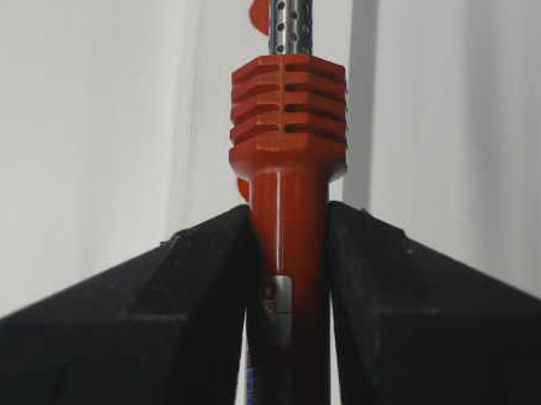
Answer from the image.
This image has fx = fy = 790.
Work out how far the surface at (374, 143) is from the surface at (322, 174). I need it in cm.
14.5
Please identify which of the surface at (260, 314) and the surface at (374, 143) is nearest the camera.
surface at (260, 314)
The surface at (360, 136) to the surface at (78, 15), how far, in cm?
11.5
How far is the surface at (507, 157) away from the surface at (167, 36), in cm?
13.5
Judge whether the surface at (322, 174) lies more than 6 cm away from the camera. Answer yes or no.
yes
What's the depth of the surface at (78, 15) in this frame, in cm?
29.5
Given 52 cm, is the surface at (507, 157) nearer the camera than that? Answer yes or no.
yes
